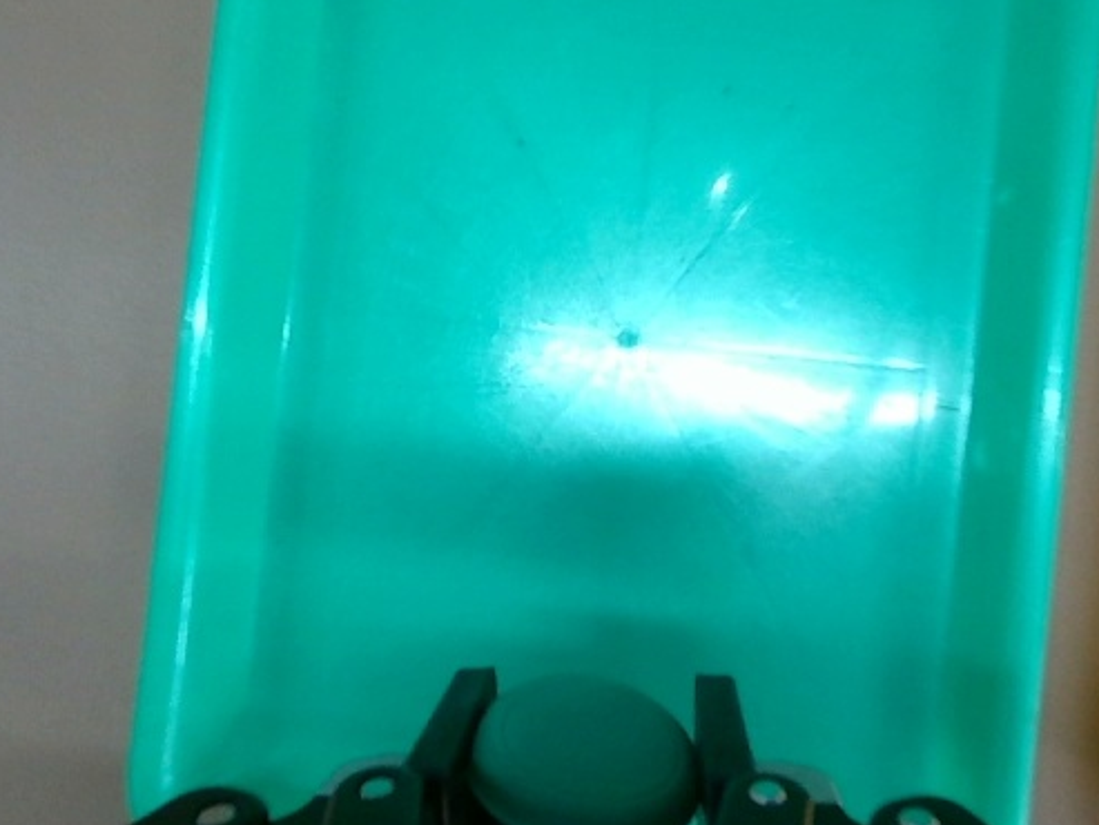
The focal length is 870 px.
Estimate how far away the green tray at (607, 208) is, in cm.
24.3
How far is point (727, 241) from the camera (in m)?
0.263
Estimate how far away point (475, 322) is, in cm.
26.4
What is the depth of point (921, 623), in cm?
25.8
